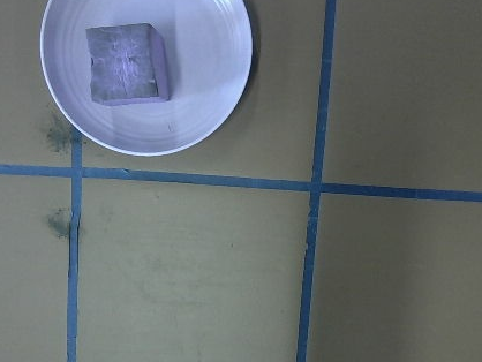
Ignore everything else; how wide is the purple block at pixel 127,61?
6.9 centimetres.
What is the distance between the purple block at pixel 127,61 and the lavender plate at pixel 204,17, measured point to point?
9.7 centimetres.
